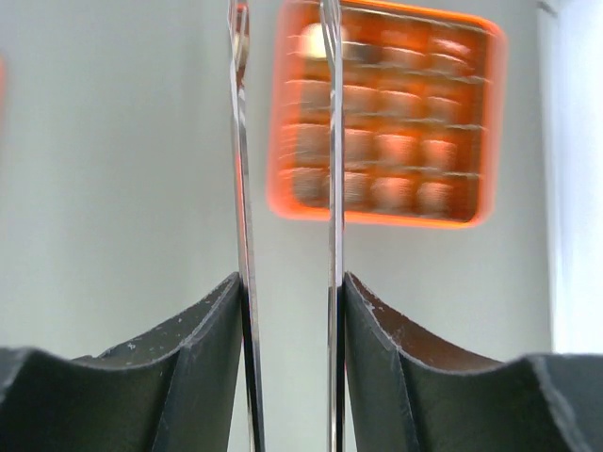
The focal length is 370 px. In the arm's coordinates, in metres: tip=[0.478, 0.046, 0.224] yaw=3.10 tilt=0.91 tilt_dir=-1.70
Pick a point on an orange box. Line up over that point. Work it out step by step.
Orange box: at (424, 70)
Where the gripper would land: (269, 256)
Gap right in the picture ≈ 0.134 m
Gap up in the picture ≈ 0.169 m
Picture right, in the arm's axes = (cos(yaw), sin(yaw)) = (cos(3.10), sin(3.10)) = (-0.999, 0.042)
Picture up, in the arm's axes = (-sin(yaw), cos(yaw)) = (-0.042, -0.999)
Move = gap right × picture right + gap up × picture up = 0.134 × (-0.999, 0.042) + 0.169 × (-0.042, -0.999) = (-0.141, -0.163) m
Goal = tip + move = (0.478, 0.046) + (-0.141, -0.163) = (0.337, -0.117) m
Length of the move = √((-0.141)² + (-0.163)²) = 0.216 m
Lined up before the move (within 0.02 m)? 0.216 ≥ 0.02, so no
